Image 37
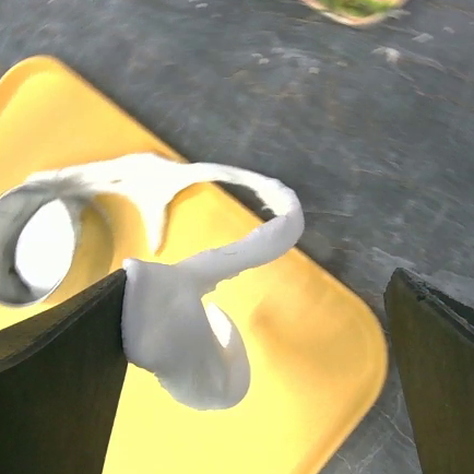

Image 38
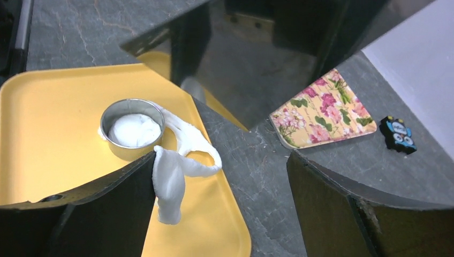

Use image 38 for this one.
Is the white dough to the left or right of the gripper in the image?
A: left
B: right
A
